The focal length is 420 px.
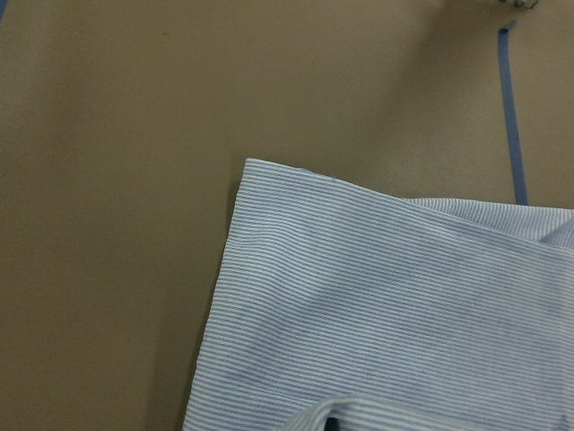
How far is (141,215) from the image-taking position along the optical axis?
0.26 meters

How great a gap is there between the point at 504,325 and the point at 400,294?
72mm

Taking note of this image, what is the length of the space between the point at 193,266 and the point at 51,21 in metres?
0.21

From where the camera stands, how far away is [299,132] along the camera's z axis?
301 millimetres

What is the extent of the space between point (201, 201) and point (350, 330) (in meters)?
0.12

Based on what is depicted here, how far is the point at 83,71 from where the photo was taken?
0.959 feet

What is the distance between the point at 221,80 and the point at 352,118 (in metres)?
0.10

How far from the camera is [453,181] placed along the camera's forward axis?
12.05 inches

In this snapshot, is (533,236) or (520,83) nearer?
(533,236)

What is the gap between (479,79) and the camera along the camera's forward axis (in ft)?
1.12

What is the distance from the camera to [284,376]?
24.3 cm

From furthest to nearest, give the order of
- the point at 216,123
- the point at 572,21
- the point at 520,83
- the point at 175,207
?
the point at 572,21
the point at 520,83
the point at 216,123
the point at 175,207

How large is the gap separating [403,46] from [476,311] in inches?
8.45

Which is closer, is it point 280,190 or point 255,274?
point 255,274

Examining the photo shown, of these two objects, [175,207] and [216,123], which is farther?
[216,123]

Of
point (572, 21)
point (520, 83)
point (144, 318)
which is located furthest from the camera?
point (572, 21)

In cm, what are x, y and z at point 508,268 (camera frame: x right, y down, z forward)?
(15.2, 3.5, 28.7)

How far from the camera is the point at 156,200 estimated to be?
0.27 metres

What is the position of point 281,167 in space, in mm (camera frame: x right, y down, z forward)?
(-4, -35, 289)

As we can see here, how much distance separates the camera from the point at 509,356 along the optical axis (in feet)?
0.87

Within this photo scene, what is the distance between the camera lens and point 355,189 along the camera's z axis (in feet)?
0.95

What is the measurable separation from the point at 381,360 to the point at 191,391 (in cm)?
11.3

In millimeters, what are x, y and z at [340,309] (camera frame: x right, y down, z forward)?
(33, 57, 261)
